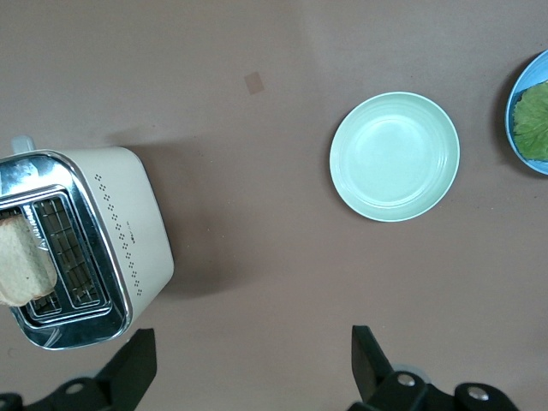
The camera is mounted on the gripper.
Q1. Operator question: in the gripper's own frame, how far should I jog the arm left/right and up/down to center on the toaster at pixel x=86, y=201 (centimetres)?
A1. 20.9 cm to the left / 5.2 cm up

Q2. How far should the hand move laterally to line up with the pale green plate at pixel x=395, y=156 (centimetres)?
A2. 19.7 cm to the right

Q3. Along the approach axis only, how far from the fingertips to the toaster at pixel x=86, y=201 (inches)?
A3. 8.7 in

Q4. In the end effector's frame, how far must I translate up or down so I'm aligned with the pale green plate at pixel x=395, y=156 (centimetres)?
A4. 11.4 cm up

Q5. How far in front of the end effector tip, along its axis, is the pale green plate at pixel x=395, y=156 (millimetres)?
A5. 372 mm

